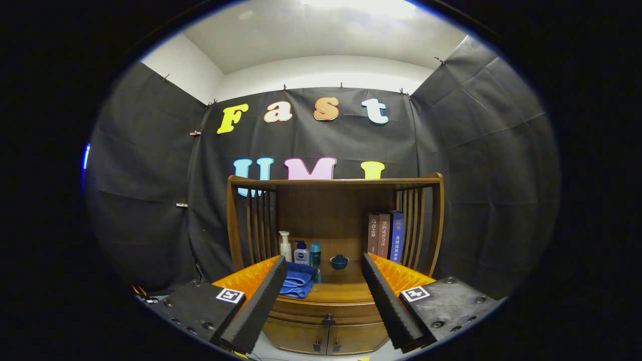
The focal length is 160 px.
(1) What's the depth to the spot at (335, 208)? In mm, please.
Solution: Approximately 690 mm.
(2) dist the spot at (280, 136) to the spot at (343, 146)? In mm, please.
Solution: Looks like 466 mm.
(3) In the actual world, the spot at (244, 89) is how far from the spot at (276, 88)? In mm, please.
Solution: Around 415 mm.
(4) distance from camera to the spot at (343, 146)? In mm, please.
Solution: Depth: 1090 mm.
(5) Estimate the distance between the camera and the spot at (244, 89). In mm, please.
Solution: 1312 mm from the camera.
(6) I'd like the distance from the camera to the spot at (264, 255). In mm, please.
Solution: Somewhere near 543 mm.
